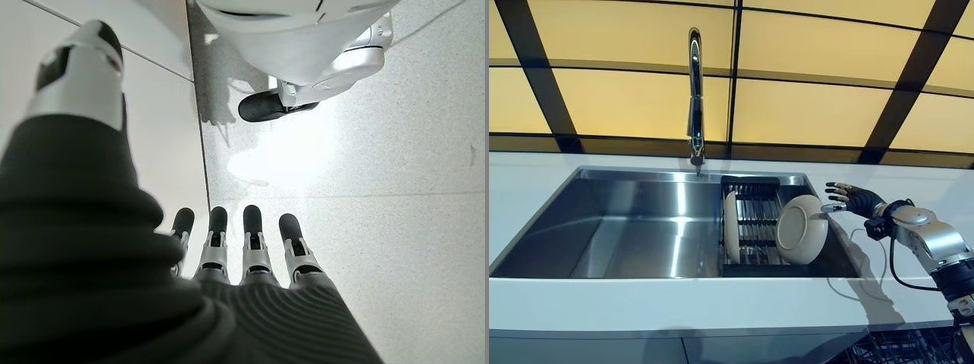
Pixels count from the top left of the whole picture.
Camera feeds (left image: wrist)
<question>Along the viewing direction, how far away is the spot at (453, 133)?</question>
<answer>55.0cm</answer>
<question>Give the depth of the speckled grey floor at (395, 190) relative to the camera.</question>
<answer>58.8cm</answer>
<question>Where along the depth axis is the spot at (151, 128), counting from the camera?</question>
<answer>31.2cm</answer>
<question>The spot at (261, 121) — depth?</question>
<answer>58.3cm</answer>
